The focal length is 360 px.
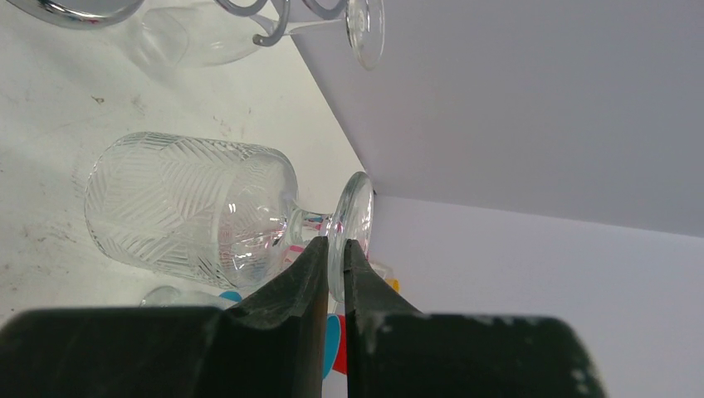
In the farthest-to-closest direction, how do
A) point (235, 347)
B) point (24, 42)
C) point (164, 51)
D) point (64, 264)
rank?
point (164, 51) > point (64, 264) > point (24, 42) > point (235, 347)

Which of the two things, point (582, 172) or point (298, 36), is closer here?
point (298, 36)

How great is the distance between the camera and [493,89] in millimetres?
561

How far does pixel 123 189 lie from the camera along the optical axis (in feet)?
0.469

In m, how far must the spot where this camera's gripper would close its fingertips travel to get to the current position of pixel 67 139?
0.299

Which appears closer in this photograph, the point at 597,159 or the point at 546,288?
the point at 597,159

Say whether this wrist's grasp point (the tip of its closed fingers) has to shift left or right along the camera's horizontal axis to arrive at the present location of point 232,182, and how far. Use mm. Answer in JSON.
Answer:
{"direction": "left", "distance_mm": 41}

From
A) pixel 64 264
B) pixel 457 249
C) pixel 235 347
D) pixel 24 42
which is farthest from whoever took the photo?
pixel 457 249

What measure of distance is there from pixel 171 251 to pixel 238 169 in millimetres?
44

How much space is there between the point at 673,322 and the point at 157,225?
3.125 ft

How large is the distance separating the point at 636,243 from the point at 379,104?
653mm

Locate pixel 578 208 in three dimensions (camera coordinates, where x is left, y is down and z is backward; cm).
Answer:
(-50.8, 1.1, -79.3)

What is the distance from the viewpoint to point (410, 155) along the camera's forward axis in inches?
31.79

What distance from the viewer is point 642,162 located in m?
0.605

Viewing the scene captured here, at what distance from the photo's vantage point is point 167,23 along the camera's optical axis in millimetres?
378

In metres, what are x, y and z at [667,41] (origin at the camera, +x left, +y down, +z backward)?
(-0.370, -0.190, -0.414)

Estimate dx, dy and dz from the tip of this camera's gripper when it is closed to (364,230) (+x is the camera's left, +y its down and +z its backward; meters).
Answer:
(-0.011, -0.006, -0.004)

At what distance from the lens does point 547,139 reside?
62.6 centimetres

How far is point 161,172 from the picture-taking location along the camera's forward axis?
14.4cm

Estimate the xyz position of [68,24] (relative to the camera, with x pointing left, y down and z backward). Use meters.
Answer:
(0.235, -0.149, -0.296)

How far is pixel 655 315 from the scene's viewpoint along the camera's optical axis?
726 mm

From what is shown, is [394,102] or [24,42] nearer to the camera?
[24,42]

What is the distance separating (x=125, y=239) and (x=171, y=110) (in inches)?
11.59

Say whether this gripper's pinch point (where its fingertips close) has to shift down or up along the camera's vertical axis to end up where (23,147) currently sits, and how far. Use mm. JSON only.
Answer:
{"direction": "up", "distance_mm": 62}

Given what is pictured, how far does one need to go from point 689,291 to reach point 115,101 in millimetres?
1034

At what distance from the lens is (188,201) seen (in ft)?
0.456

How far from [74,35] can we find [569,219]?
0.953m
